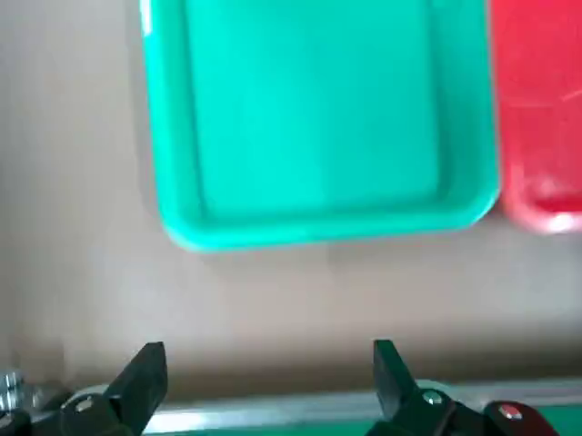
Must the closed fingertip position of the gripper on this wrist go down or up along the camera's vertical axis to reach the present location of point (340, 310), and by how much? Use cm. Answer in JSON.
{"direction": "down", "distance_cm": 2.4}

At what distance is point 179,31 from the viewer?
29.9cm

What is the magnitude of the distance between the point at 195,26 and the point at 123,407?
11.77 inches

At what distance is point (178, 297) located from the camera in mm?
309

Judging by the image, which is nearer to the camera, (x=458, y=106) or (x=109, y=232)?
(x=458, y=106)

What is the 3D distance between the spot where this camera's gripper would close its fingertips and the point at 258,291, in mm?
154

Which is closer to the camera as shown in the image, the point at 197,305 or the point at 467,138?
the point at 467,138

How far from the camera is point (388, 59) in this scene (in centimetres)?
29.8

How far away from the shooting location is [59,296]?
312 mm

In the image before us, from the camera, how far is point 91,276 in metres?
0.31

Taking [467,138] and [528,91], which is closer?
[467,138]

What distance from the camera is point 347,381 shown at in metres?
0.31

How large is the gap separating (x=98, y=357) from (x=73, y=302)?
0.06 metres

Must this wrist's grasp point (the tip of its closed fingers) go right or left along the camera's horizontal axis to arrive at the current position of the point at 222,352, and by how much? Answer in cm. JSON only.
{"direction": "left", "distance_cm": 5.3}

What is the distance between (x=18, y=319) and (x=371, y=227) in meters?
0.32

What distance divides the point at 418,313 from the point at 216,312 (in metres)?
0.18

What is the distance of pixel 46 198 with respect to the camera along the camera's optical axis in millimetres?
311

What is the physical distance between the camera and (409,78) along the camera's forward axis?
29.8 cm

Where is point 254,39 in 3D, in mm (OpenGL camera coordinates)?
(-33, 155, -301)

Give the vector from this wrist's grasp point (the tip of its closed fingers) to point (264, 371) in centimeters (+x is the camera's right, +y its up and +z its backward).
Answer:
(-1.6, -7.9, -15.3)

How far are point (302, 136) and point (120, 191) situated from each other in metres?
0.17

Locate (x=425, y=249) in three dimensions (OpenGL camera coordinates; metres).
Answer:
(0.115, -0.026, -0.303)

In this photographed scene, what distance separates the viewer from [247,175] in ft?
1.00

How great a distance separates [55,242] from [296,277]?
0.22 metres

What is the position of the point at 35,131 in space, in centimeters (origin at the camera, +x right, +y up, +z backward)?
(-22.9, 7.9, -31.0)
